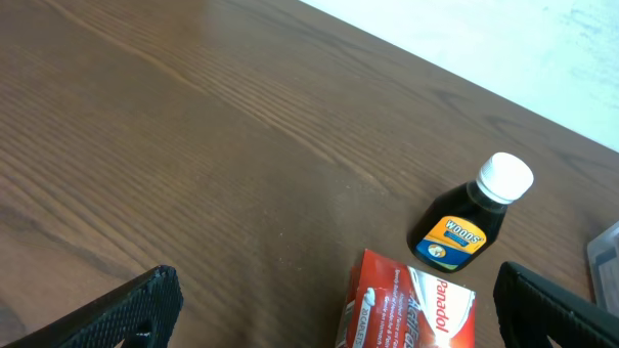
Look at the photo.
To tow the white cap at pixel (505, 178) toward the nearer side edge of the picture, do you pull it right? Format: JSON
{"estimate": "yes"}

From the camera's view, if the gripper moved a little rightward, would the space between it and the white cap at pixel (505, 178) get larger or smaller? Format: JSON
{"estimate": "smaller"}

